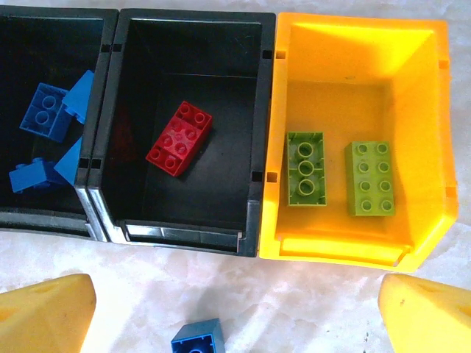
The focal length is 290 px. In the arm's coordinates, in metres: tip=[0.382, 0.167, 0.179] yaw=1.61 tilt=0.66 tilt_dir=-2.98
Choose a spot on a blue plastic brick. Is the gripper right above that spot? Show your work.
Blue plastic brick: at (46, 119)
Where the gripper would land: (252, 259)
Offset right in the picture ≈ -0.197 m
Offset up in the picture ≈ 0.130 m
Picture right, in the arm's axes = (cos(yaw), sin(yaw)) = (cos(1.61), sin(1.61)) = (-0.039, 0.999)
Picture up, in the arm's axes = (-sin(yaw), cos(yaw)) = (-0.999, -0.039)
Move = offset right × picture right + offset up × picture up = -0.197 × (-0.039, 0.999) + 0.130 × (-0.999, -0.039) = (-0.122, -0.202) m
New position = tip + move = (0.382, 0.167) + (-0.122, -0.202) = (0.260, -0.035) m
Distance to move = √((-0.122)² + (-0.202)²) = 0.236 m
Lined up (within 0.02 m)? 0.236 ≥ 0.02, so no
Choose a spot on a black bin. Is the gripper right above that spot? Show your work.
Black bin: at (208, 60)
Where the gripper would land: (252, 259)
Offset right in the picture ≈ -0.037 m
Offset up in the picture ≈ 0.176 m
Picture right, in the arm's axes = (cos(yaw), sin(yaw)) = (cos(1.61), sin(1.61)) = (-0.039, 0.999)
Picture up, in the arm's axes = (-sin(yaw), cos(yaw)) = (-0.999, -0.039)
Move = offset right × picture right + offset up × picture up = -0.037 × (-0.039, 0.999) + 0.176 × (-0.999, -0.039) = (-0.174, -0.044) m
New position = tip + move = (0.382, 0.167) + (-0.174, -0.044) = (0.208, 0.123) m
Distance to move = √((-0.174)² + (-0.044)²) = 0.179 m
Lined up (within 0.02 m)? 0.179 ≥ 0.02, so no
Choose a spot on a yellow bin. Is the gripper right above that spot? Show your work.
Yellow bin: at (355, 79)
Where the gripper would land: (252, 259)
Offset right in the picture ≈ 0.098 m
Offset up in the picture ≈ 0.161 m
Picture right, in the arm's axes = (cos(yaw), sin(yaw)) = (cos(1.61), sin(1.61)) = (-0.039, 0.999)
Picture up, in the arm's axes = (-sin(yaw), cos(yaw)) = (-0.999, -0.039)
Move = offset right × picture right + offset up × picture up = 0.098 × (-0.039, 0.999) + 0.161 × (-0.999, -0.039) = (-0.165, 0.092) m
New position = tip + move = (0.382, 0.167) + (-0.165, 0.092) = (0.217, 0.259) m
Distance to move = √((-0.165)² + 0.092²) = 0.189 m
Lined up (within 0.02 m)? 0.189 ≥ 0.02, so no
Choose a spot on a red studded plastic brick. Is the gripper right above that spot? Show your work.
Red studded plastic brick: at (184, 135)
Where the gripper would land: (252, 259)
Offset right in the picture ≈ -0.060 m
Offset up in the picture ≈ 0.106 m
Picture right, in the arm's axes = (cos(yaw), sin(yaw)) = (cos(1.61), sin(1.61)) = (-0.039, 0.999)
Picture up, in the arm's axes = (-sin(yaw), cos(yaw)) = (-0.999, -0.039)
Move = offset right × picture right + offset up × picture up = -0.060 × (-0.039, 0.999) + 0.106 × (-0.999, -0.039) = (-0.104, -0.064) m
New position = tip + move = (0.382, 0.167) + (-0.104, -0.064) = (0.278, 0.103) m
Distance to move = √((-0.104)² + (-0.064)²) = 0.122 m
Lined up (within 0.02 m)? 0.122 ≥ 0.02, so no
